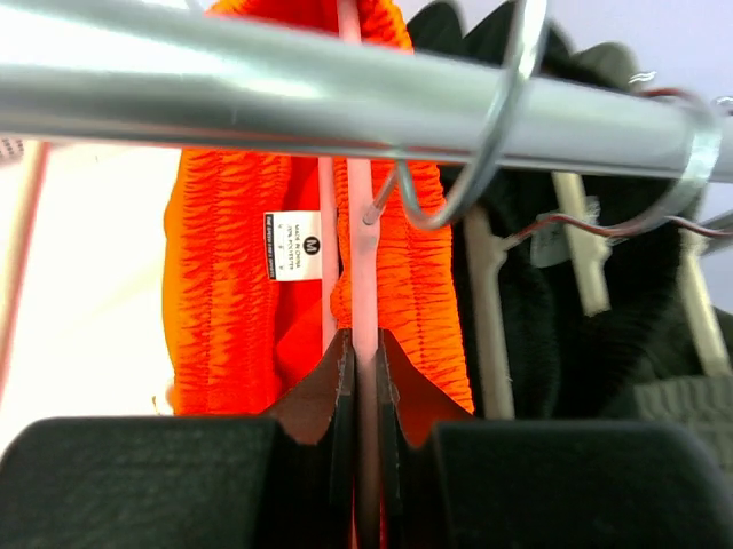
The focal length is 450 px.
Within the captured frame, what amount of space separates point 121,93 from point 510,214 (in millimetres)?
160

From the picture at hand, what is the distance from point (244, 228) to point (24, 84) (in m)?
0.111

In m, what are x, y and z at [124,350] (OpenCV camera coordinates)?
(-0.292, 0.084, 0.526)

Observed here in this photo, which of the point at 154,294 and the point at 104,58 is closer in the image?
the point at 104,58

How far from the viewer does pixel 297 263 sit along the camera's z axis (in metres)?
0.175

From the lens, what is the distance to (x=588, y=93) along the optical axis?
105mm

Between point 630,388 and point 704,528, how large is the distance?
0.193 meters

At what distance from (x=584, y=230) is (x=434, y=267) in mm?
115

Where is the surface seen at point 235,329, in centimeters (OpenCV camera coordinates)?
(-5.0, 1.9, 16.6)

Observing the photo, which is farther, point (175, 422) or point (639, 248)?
point (639, 248)

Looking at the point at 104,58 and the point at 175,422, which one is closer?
the point at 175,422

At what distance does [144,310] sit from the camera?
1.806 feet

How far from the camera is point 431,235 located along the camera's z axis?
15.0 centimetres

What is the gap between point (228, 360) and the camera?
6.45 inches

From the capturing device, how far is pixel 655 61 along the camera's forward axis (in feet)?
1.263

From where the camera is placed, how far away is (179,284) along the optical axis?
0.540 ft

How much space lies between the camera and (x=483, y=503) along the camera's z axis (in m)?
0.031

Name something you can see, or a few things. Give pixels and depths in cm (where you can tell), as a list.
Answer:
- metal hook (488,136): 9.1 cm
- pale pink hanger (363,229)
- orange shorts (223,262): 16.8 cm
